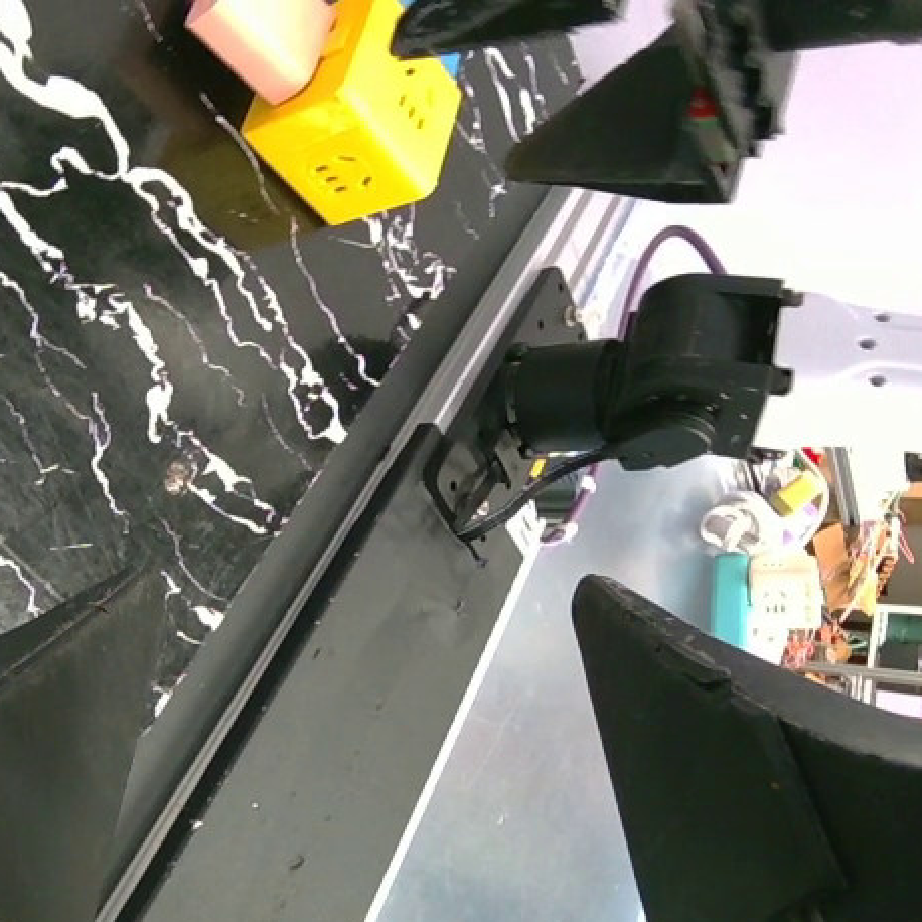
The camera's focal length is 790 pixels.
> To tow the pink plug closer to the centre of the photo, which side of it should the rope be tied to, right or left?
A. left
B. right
B. right
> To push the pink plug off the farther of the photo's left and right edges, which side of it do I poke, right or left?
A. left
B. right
A. left
